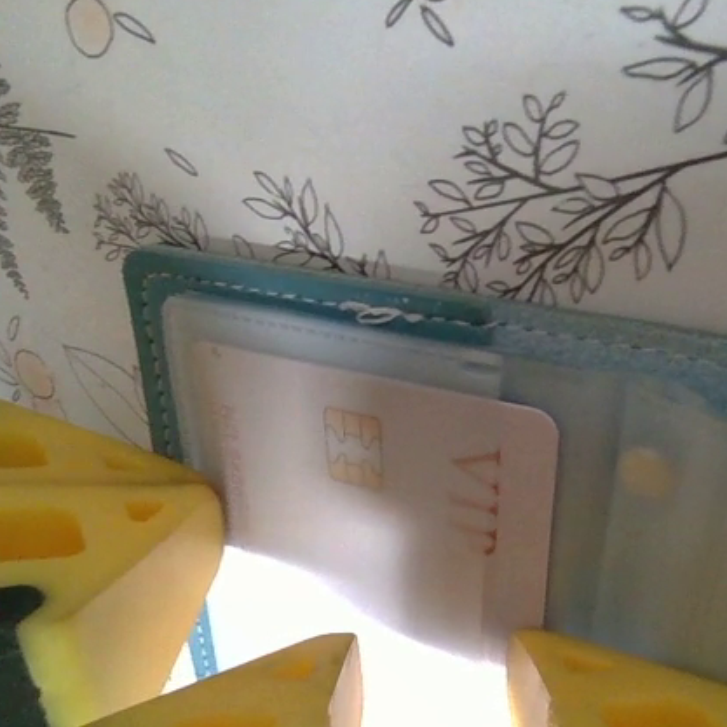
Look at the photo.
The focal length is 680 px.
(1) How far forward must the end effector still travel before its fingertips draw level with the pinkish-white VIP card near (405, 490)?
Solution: 0.8 centimetres
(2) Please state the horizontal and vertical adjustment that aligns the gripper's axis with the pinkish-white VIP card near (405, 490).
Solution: 0.5 centimetres left, 2.3 centimetres up
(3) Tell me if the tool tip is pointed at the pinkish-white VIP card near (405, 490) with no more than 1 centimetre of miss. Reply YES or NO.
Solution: NO
